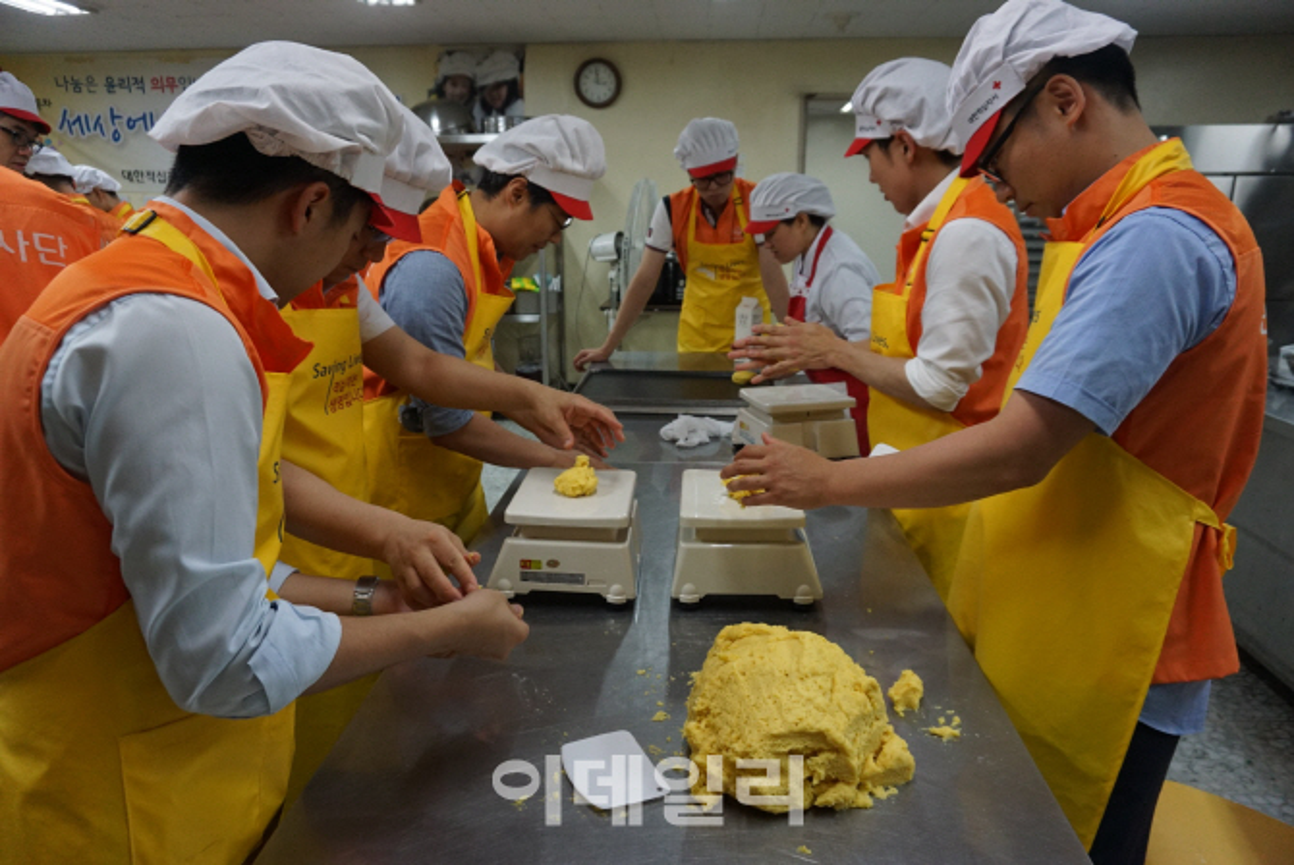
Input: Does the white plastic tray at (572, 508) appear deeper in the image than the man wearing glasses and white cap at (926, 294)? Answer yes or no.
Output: No.
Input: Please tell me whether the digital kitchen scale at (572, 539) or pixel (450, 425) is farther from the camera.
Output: Pixel (450, 425).
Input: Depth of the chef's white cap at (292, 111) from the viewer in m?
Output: 0.96 meters.
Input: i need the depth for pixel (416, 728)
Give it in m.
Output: 1.12 meters.
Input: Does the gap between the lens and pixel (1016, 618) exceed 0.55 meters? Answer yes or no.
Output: Yes.
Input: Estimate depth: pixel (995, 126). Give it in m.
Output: 1.29 meters.
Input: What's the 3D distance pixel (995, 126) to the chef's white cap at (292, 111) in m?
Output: 0.94 meters.
